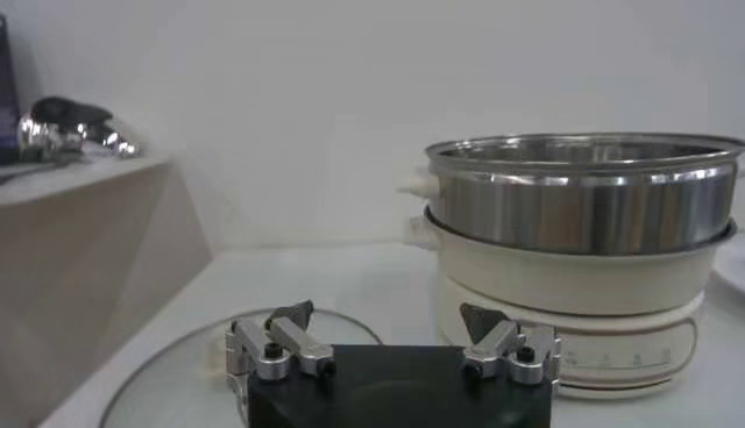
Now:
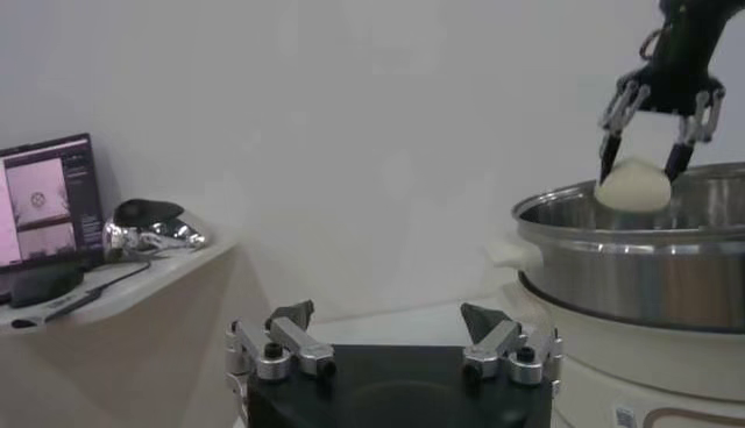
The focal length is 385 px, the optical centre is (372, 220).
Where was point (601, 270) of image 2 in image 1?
[489, 199]
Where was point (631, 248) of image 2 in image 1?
[516, 179]
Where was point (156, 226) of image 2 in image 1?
[81, 128]
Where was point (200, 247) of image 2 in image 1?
[129, 156]
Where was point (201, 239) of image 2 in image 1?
[131, 148]
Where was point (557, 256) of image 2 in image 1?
[454, 186]
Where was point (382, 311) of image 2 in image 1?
[313, 243]
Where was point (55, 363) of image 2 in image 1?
out of view
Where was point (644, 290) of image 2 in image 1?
[520, 217]
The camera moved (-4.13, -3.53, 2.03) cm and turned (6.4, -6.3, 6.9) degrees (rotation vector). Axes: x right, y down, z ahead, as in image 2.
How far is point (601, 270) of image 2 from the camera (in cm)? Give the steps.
Match in image 1: (489, 199)
Lens distortion: small
With the camera's turn undone = (489, 199) rotated by (-6.4, 6.3, -6.9) degrees = (536, 225)
Shift in x = 536 - 601 = -65 px
Pixels from centre = 536 - 372 = 164 px
Depth = (focal length * move right - pixels from centre * move ahead) / shift = (385 * (-4.13) - 164 * 2.03) / (-65) = (-1590.05 - 332.92) / (-65) = -1922.97 / (-65) = 29.6 cm
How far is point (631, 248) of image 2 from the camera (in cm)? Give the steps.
Match in image 1: (516, 179)
Lens distortion: small
With the camera's turn undone = (516, 179) rotated by (-6.4, 6.3, -6.9) degrees = (561, 201)
Shift in x = 561 - 631 = -70 px
Pixels from centre = 561 - 372 = 189 px
Depth = (focal length * move right - pixels from centre * move ahead) / shift = (385 * (-4.13) - 189 * 2.03) / (-70) = (-1590.05 - 383.67) / (-70) = -1973.72 / (-70) = 28.2 cm
